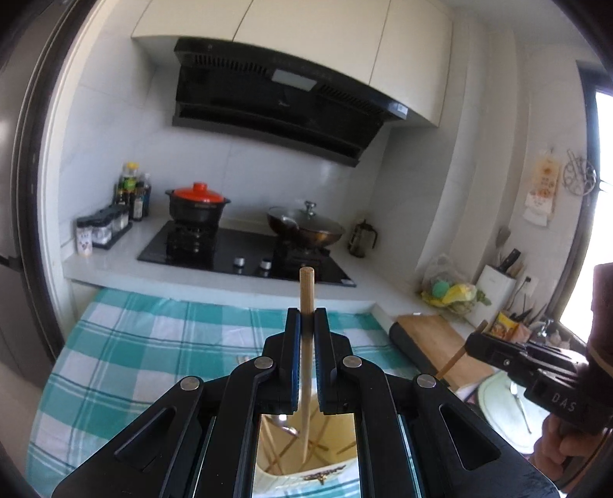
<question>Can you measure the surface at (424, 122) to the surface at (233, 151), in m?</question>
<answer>0.86 m</answer>
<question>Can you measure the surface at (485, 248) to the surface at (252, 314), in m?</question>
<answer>0.90 m</answer>
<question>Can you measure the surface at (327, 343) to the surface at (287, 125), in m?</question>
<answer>0.98 m</answer>
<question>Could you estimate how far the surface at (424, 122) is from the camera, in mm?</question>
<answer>841 mm</answer>
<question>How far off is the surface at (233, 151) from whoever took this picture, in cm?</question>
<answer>99 cm</answer>
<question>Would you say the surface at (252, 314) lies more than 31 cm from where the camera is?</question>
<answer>Yes</answer>
